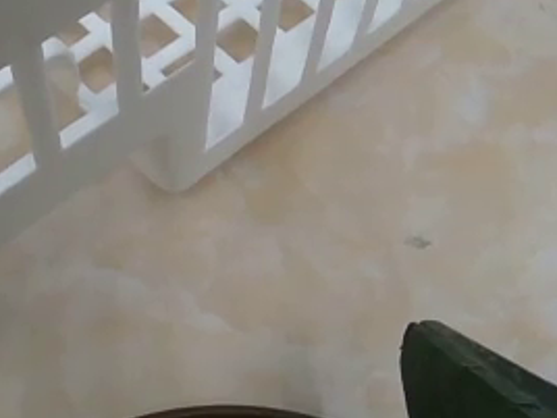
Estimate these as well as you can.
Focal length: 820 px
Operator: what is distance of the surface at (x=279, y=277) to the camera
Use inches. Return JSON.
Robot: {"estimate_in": 9.0}
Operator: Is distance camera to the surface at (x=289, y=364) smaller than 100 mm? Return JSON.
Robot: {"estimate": false}
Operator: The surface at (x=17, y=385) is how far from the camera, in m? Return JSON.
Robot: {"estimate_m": 0.204}
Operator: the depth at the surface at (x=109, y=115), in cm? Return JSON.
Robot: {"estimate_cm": 17.7}
